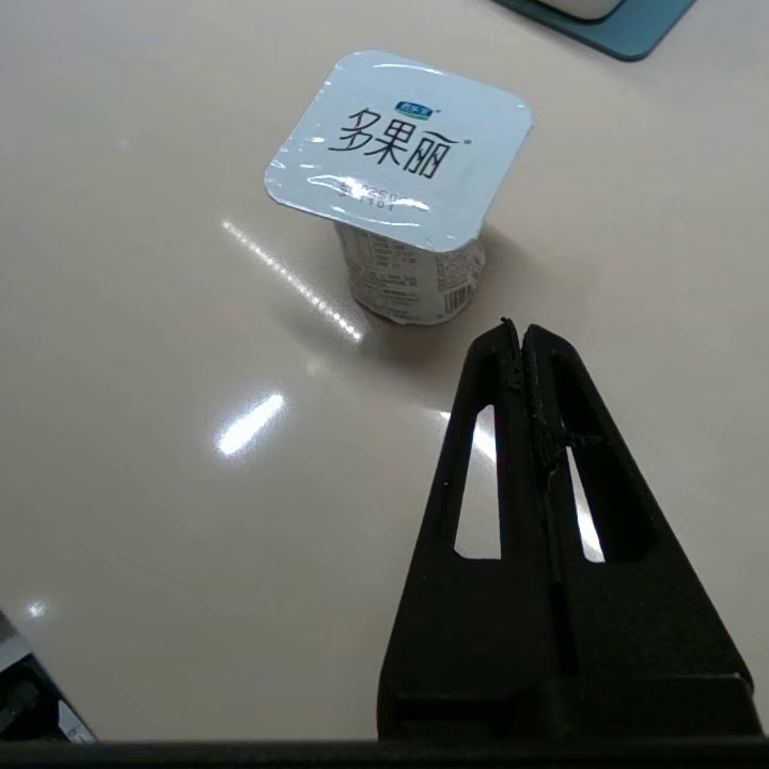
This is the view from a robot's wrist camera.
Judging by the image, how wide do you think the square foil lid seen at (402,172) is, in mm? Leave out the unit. 64
